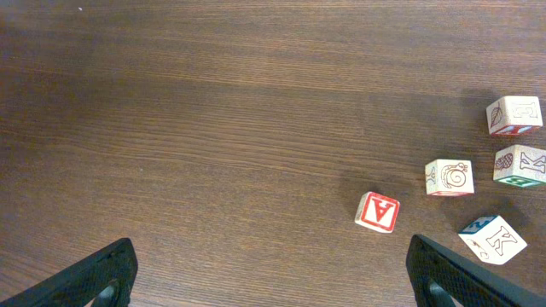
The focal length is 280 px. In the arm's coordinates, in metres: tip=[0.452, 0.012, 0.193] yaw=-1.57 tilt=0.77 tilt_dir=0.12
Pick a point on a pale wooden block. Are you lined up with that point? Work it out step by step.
Pale wooden block: at (520, 160)
Spot straight below the gripper: (294, 245)
Error right in the picture ≈ 0.214 m
Error up in the picture ≈ 0.076 m
Picture right, in the arm's axes = (cos(yaw), sin(yaw)) = (cos(-1.57), sin(-1.57)) = (0.001, -1.000)
Picture up, in the arm's axes = (-sin(yaw), cos(yaw)) = (1.000, 0.001)
Move = error right × picture right + error up × picture up = 0.214 × (0.001, -1.000) + 0.076 × (1.000, 0.001) = (0.076, -0.214) m
Goal = tip + move = (0.452, 0.012) + (0.076, -0.214) = (0.528, -0.202) m
Distance to move = √(0.076² + (-0.214)²) = 0.227 m
Lined up (within 0.02 m)? 0.227 ≥ 0.02, so no
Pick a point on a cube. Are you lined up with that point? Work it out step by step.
Cube: at (490, 237)
Spot straight below the gripper: (294, 245)
Error right in the picture ≈ 0.173 m
Error up in the picture ≈ 0.007 m
Picture right, in the arm's axes = (cos(yaw), sin(yaw)) = (cos(-1.57), sin(-1.57)) = (0.001, -1.000)
Picture up, in the arm's axes = (-sin(yaw), cos(yaw)) = (1.000, 0.001)
Move = error right × picture right + error up × picture up = 0.173 × (0.001, -1.000) + 0.007 × (1.000, 0.001) = (0.007, -0.173) m
Goal = tip + move = (0.452, 0.012) + (0.007, -0.173) = (0.459, -0.161) m
Distance to move = √(0.007² + (-0.173)²) = 0.173 m
Lined up (within 0.02 m)? 0.173 ≥ 0.02, so no
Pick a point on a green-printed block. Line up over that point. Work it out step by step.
Green-printed block: at (514, 180)
Spot straight below the gripper: (294, 245)
Error right in the picture ≈ 0.215 m
Error up in the picture ≈ 0.061 m
Picture right, in the arm's axes = (cos(yaw), sin(yaw)) = (cos(-1.57), sin(-1.57)) = (0.001, -1.000)
Picture up, in the arm's axes = (-sin(yaw), cos(yaw)) = (1.000, 0.001)
Move = error right × picture right + error up × picture up = 0.215 × (0.001, -1.000) + 0.061 × (1.000, 0.001) = (0.061, -0.215) m
Goal = tip + move = (0.452, 0.012) + (0.061, -0.215) = (0.513, -0.203) m
Distance to move = √(0.061² + (-0.215)²) = 0.223 m
Lined up already (within 0.02 m)? 0.223 ≥ 0.02, so no
